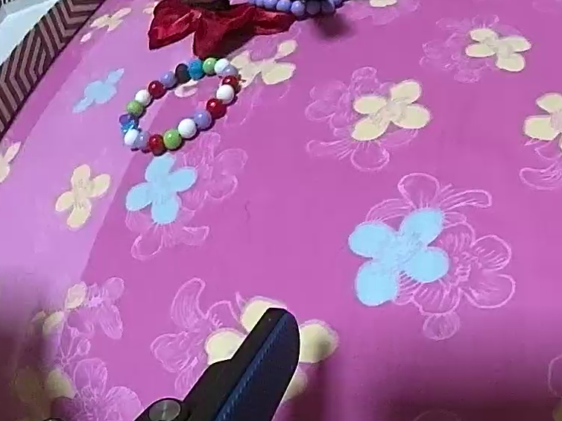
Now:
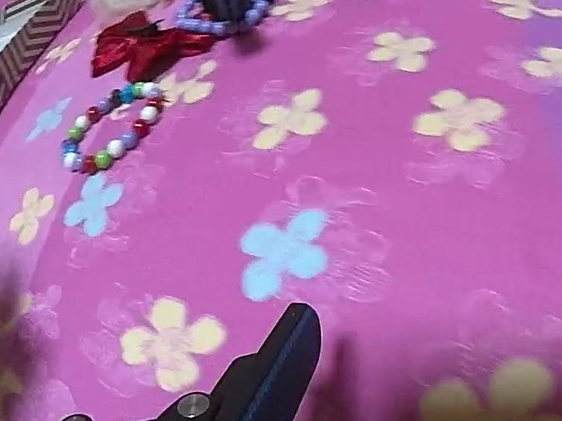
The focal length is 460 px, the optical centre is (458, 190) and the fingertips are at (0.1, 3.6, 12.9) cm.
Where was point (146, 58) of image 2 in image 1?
[216, 33]
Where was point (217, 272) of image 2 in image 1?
[321, 272]
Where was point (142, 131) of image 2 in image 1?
[217, 111]
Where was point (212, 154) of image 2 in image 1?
[302, 142]
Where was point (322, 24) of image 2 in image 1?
[408, 14]
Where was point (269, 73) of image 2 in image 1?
[357, 60]
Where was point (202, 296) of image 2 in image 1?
[305, 298]
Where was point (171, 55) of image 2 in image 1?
[244, 32]
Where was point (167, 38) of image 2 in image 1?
[239, 13]
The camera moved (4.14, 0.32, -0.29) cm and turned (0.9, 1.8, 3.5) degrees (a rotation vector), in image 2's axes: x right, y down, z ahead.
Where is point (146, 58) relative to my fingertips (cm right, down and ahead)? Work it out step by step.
In image 1: (216, 33)
Lens distortion: too large to triangulate
Depth ≈ 23.1 cm
Right of the camera ≈ -19.5 cm
Down from the camera ≈ -8.3 cm
Offset = (right, down, depth) - fingertips = (-19.5, -8.3, 23.1) - (0.1, 3.6, 12.9) = (-19.6, -11.9, 10.2) cm
Between the fingers? no
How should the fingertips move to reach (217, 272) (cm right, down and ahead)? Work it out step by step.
In image 1: (321, 272)
Lens distortion: too large to triangulate
Depth ≈ 15.9 cm
Right of the camera ≈ -9.3 cm
Down from the camera ≈ 3.2 cm
Offset = (right, down, depth) - fingertips = (-9.3, 3.2, 15.9) - (0.1, 3.6, 12.9) = (-9.4, -0.4, 3.0) cm
Between the fingers? no
